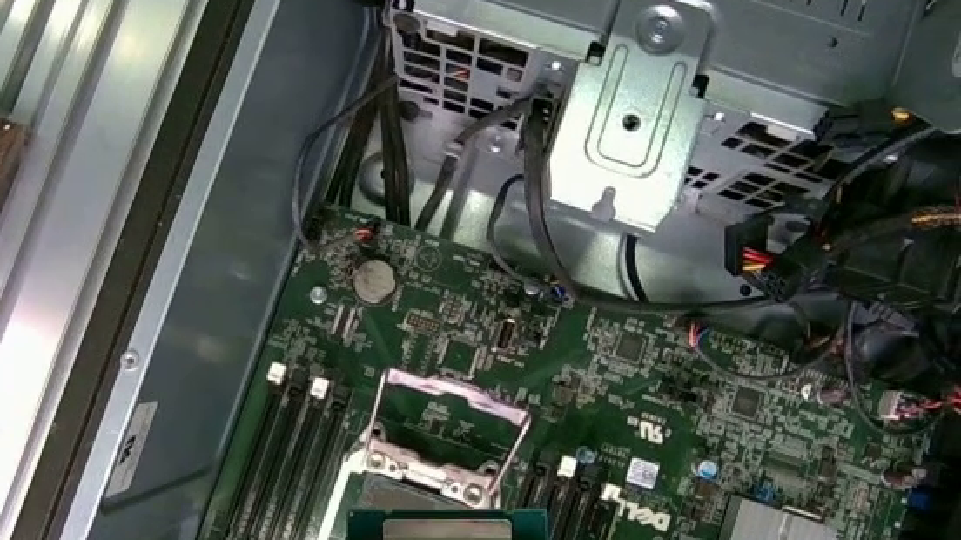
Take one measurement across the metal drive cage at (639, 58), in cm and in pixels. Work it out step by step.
Actual span ≈ 18.8 cm
Endpoints: (394, 34), (910, 86)
Span in the image = sqrt((910 - 394)^2 + (86 - 34)^2) = 519 px
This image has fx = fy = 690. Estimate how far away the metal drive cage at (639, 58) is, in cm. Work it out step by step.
Depth = focal length * actual span / span in the image = 690 * 18.8 / 519 = 25.0 cm
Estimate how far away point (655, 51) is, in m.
0.248
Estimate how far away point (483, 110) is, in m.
0.327
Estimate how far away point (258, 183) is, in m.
0.240
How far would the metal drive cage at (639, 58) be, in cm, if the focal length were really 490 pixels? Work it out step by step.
Depth = focal length * actual span / span in the image = 490 * 18.8 / 519 = 17.7 cm
